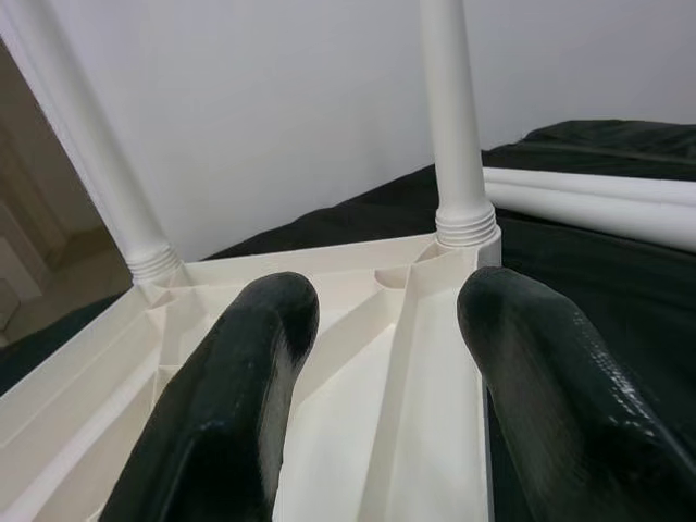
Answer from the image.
For this image, determine the depth of the spot at pixel column 172, row 63. Round it.
Answer:
0.48 m.
Need depth of the spot at pixel column 276, row 108 from the camera. Round it.
Answer:
0.53 m.
If you measured from the camera, would the spot at pixel column 71, row 396 or the spot at pixel column 498, row 392 be closer?
Answer:
The spot at pixel column 498, row 392.
